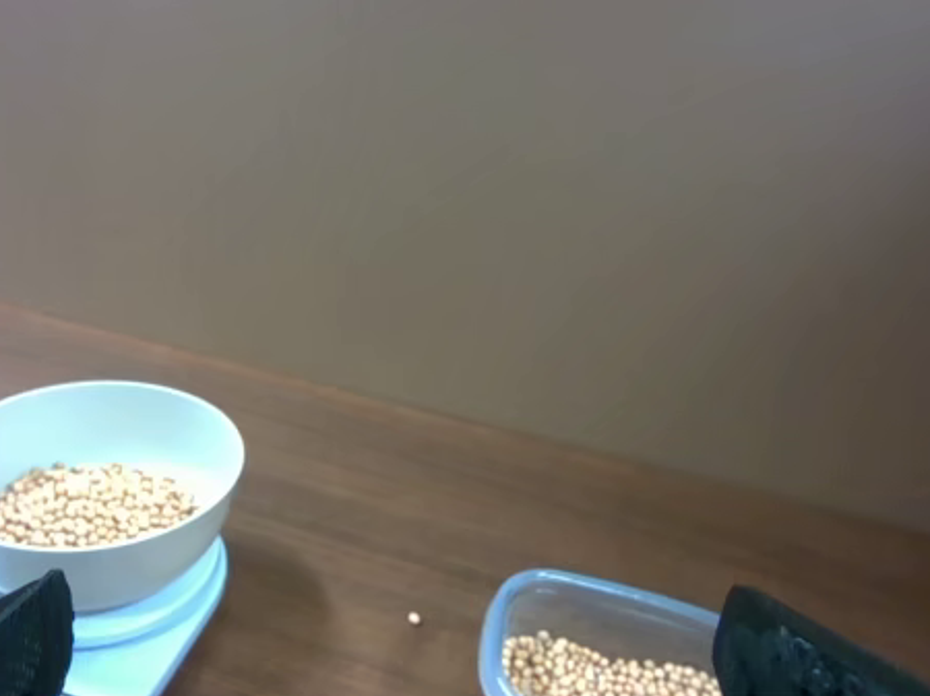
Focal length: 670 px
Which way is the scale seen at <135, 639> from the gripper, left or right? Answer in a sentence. To grasp the scale seen at <135, 639>, the jaws have to slide left.
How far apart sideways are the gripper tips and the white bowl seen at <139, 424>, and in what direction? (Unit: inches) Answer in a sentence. The sideways correction needed to align the end effector with the white bowl seen at <139, 424> is 7.0 inches to the left.
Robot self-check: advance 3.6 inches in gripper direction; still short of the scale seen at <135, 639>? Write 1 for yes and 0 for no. 1
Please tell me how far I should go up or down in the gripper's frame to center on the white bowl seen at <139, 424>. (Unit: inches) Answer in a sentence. The up/down move of the end effector in its own frame that lines it up with the white bowl seen at <139, 424> is 6.0 inches down.
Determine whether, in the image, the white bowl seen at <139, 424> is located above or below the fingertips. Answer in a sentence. The white bowl seen at <139, 424> appears above the fingertips in the image.
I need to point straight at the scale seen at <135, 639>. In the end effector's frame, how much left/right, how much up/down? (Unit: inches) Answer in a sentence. To center the scale seen at <135, 639> on the tool axis, the gripper moves 5.7 inches to the left and 8.5 inches down.
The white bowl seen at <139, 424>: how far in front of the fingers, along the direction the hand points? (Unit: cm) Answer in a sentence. Only counting the approach direction, the white bowl seen at <139, 424> is forward of the fingertip plane by 33.0 centimetres.
